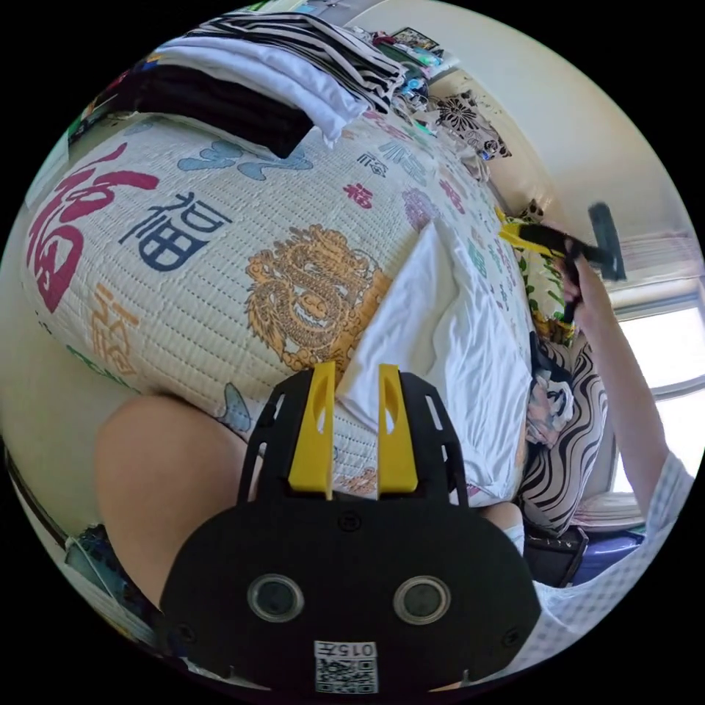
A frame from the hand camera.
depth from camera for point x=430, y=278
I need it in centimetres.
About 26.8 centimetres.
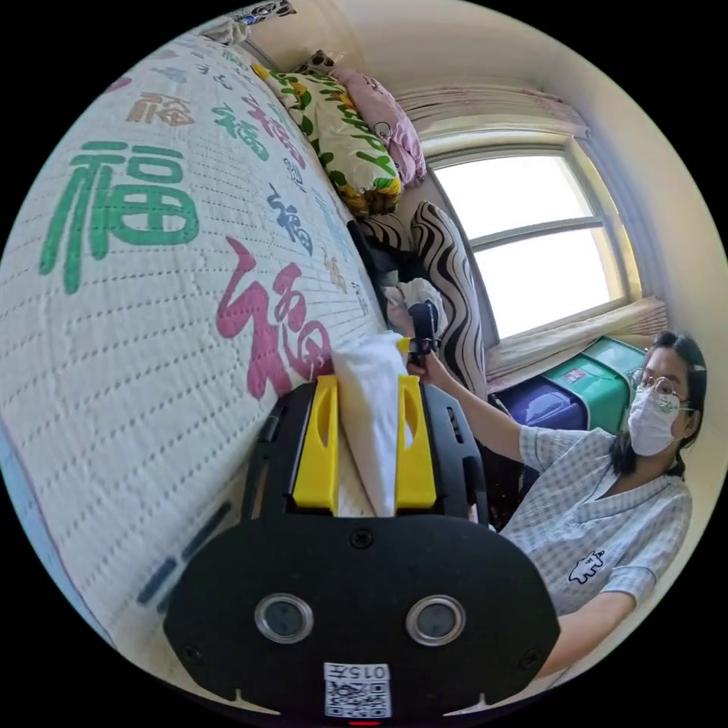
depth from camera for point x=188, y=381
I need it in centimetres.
About 6.2 centimetres.
